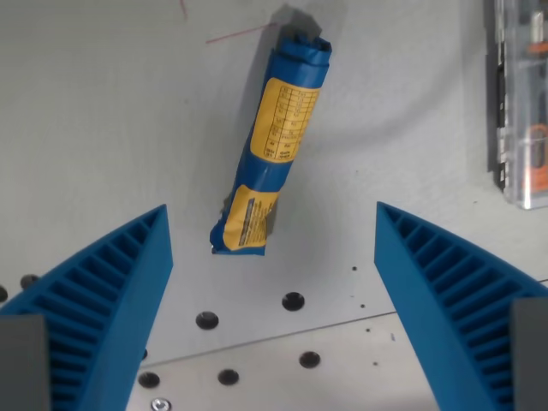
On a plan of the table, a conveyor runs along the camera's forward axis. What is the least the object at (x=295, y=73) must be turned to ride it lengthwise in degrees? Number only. 21
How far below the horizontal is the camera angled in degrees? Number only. 64
